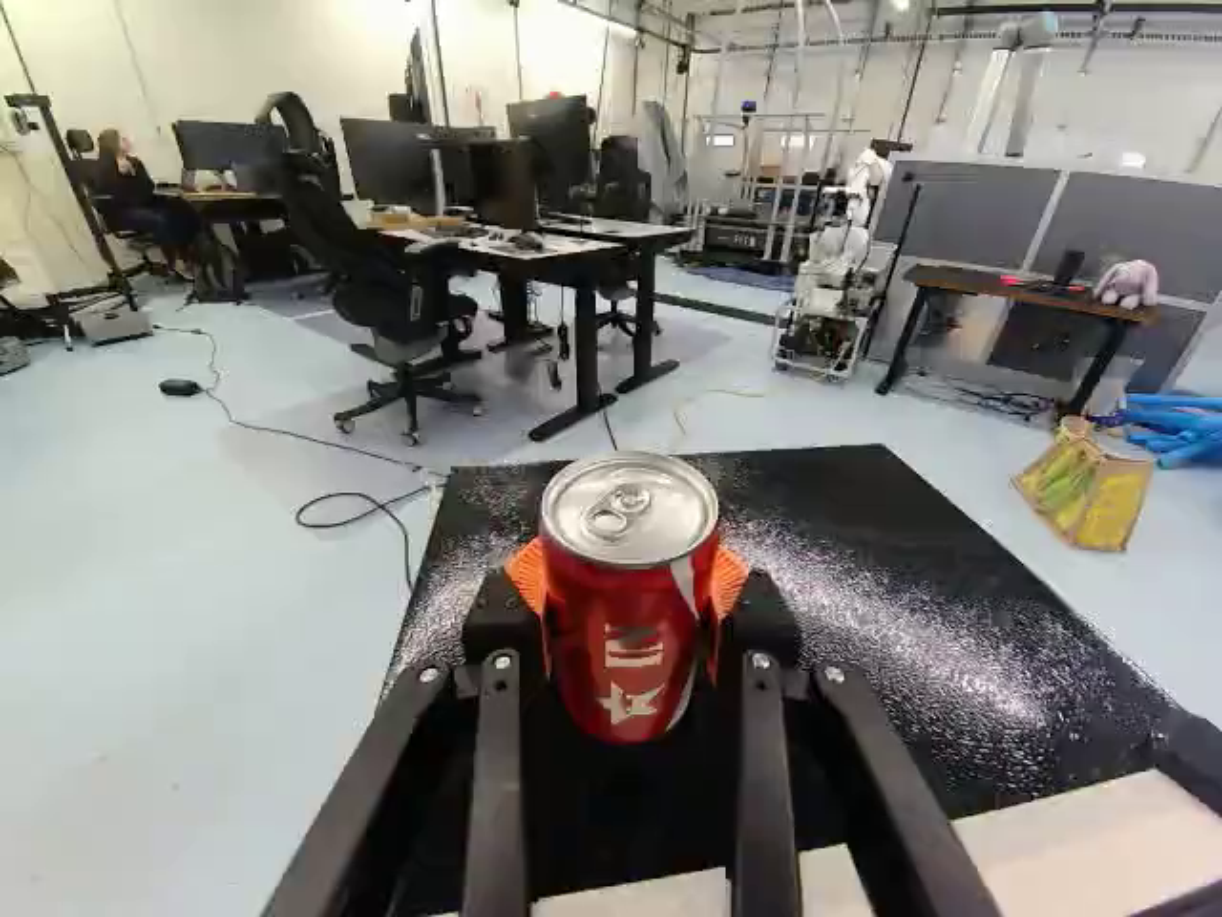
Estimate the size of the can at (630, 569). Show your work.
True size: about 12.1 cm
Edge pixels: (630, 453), (630, 742)
Size in the image = 742 - 453 = 289 px
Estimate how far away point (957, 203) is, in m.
2.570
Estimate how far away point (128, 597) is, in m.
1.270
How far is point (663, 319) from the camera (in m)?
3.868
